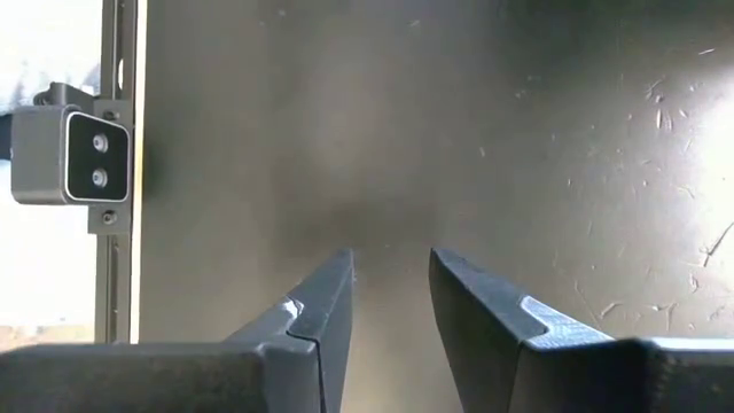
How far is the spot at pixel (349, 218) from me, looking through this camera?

22.7 cm

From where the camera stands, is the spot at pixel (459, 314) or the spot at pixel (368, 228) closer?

The spot at pixel (459, 314)

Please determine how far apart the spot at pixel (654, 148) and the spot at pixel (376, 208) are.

18.0 cm

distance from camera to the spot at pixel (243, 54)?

22.6 cm

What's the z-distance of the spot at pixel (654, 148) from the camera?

23.4 cm

